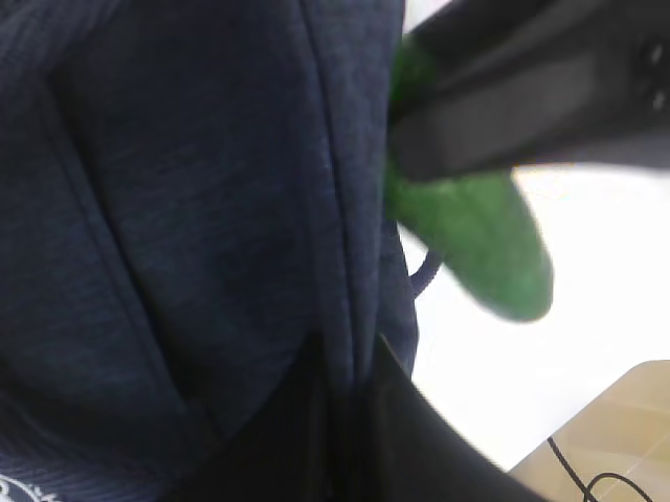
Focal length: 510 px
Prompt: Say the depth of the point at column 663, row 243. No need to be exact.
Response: 40 cm.

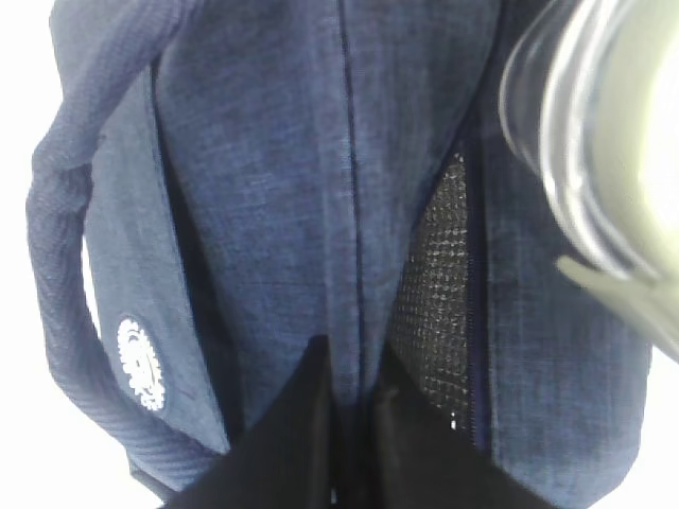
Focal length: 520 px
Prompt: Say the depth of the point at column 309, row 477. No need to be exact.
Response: 7 cm.

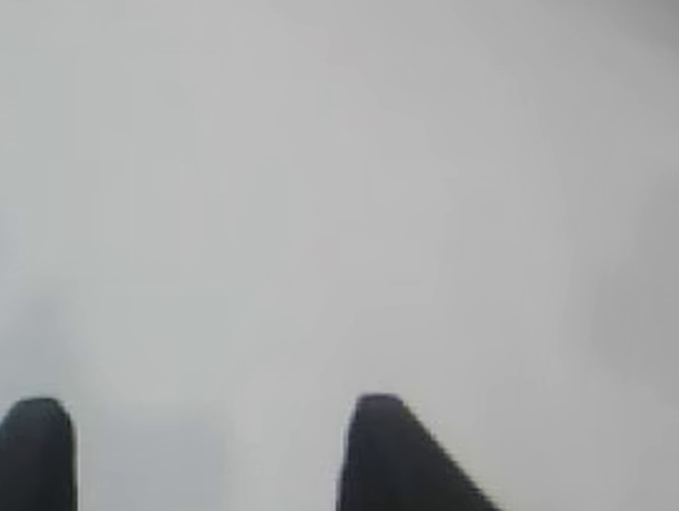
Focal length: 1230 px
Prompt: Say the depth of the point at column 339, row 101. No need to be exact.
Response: 44 cm.

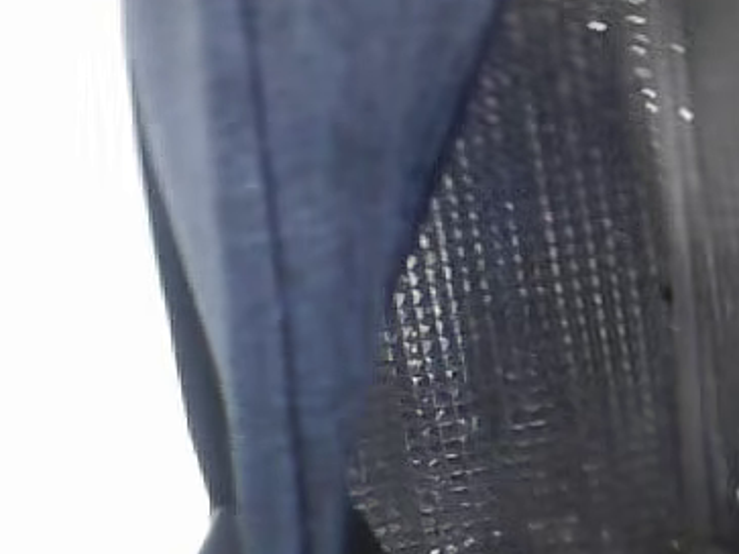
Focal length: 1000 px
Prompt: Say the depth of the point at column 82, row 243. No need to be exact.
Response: 31 cm.

